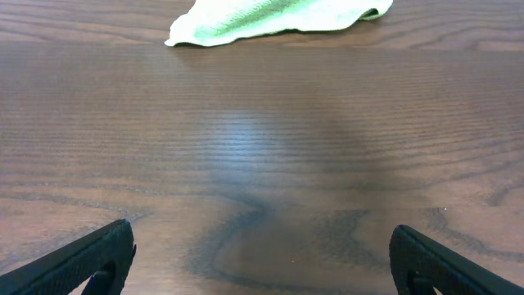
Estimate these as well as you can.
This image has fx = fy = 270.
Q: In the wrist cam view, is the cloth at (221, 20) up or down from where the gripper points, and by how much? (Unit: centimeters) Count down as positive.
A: -7.6
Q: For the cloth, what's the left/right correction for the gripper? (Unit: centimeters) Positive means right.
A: -4.1
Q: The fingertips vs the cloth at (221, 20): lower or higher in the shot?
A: lower
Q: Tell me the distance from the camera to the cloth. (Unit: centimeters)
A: 27.3
